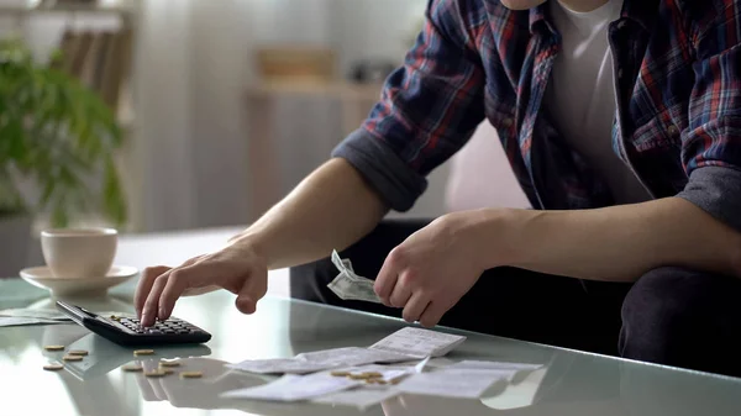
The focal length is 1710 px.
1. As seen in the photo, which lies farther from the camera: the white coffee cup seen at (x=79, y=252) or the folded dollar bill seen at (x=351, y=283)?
white coffee cup
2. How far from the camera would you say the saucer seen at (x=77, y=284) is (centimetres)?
213.2
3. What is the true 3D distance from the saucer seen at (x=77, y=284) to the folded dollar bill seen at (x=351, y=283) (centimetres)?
44.5
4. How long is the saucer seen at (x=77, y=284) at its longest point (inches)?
5.6
